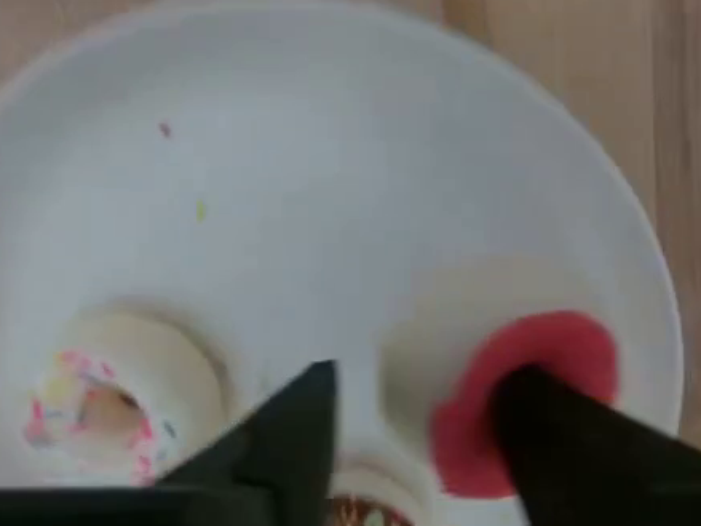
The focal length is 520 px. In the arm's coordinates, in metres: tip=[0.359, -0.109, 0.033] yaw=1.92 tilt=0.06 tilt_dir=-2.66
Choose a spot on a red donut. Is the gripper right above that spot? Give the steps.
Red donut: pixel (487, 381)
Going straight down, the gripper lands at: (402, 318)
Gap right in the image ≈ 0.014 m
Gap up in the image ≈ 0.002 m
Image right, in the arm's axes = (cos(yaw), sin(yaw)) = (cos(1.92), sin(1.92)) = (-0.342, 0.940)
Image up, in the arm's axes = (-sin(yaw), cos(yaw)) = (-0.940, -0.342)
Move = gap right × image right + gap up × image up = 0.014 × (-0.342, 0.940) + 0.002 × (-0.940, -0.342) = (-0.007, 0.012) m
Goal = tip + move = (0.359, -0.109) + (-0.007, 0.012) = (0.352, -0.097) m
Length of the move = √((-0.007)² + 0.012²) = 0.014 m
Lined up (within 0.02 m)? 0.014 < 0.02, so yes
